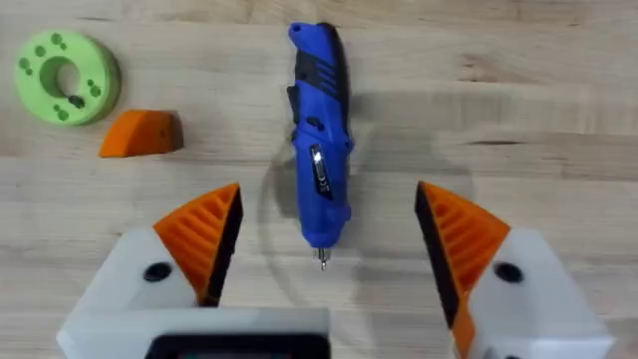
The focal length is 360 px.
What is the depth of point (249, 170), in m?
0.363
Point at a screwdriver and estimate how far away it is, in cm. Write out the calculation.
Location: (319, 140)
Edges: (313, 24), (330, 248)
Size in pixels = √((330 - 313)² + (248 - 24)²) = 225 px
True size ≈ 19.8 cm
Distance from the camera = focal length × true size / size in pixels = 360 × 19.8 / 225 = 31.7 cm
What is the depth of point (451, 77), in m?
0.351
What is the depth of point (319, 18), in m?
0.347
